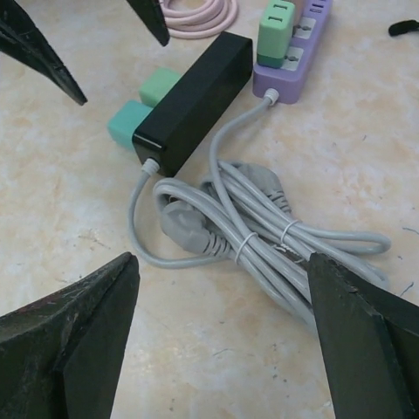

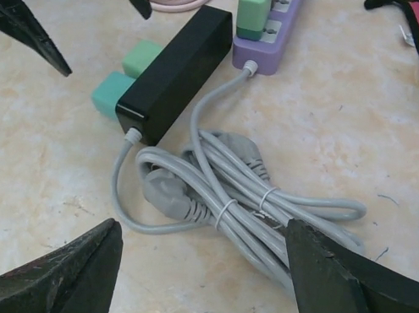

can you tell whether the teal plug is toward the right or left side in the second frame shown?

left

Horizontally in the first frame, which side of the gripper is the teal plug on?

left

